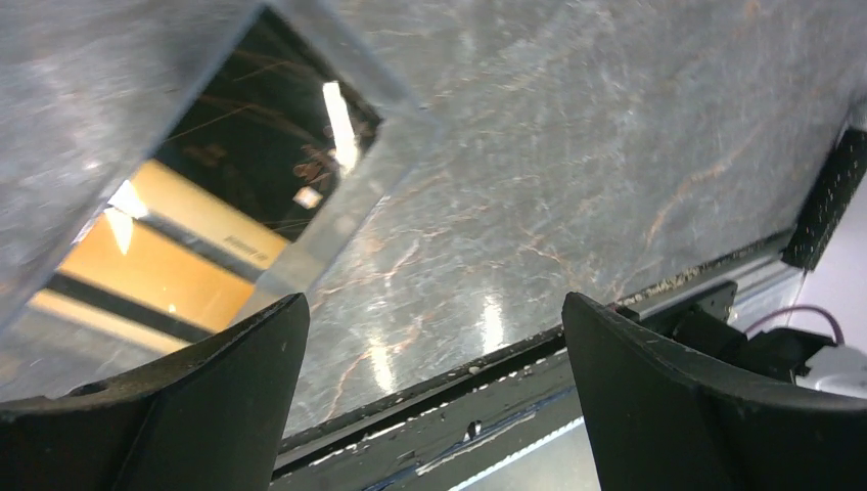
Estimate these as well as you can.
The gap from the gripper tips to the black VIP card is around 13.6 centimetres.
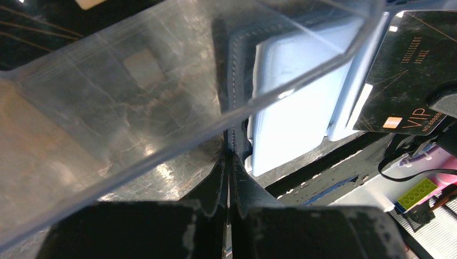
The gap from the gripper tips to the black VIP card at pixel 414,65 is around 11.7 centimetres.
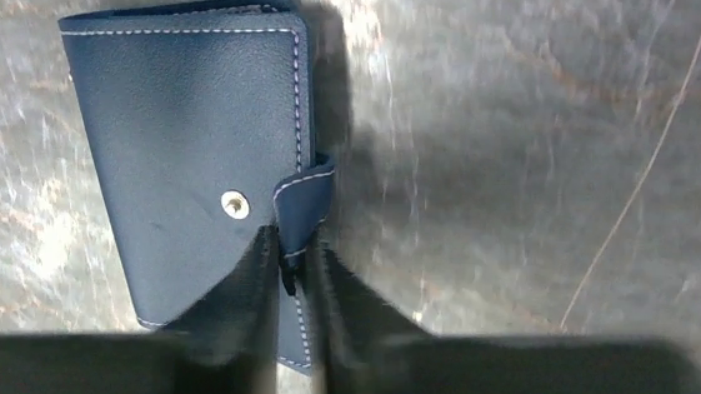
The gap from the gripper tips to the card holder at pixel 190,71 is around 5.2 centimetres.
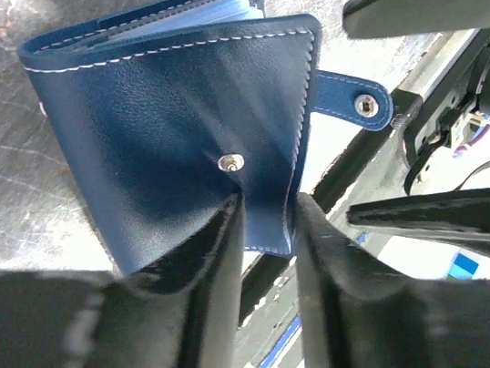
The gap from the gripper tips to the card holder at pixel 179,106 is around 5.8 centimetres.
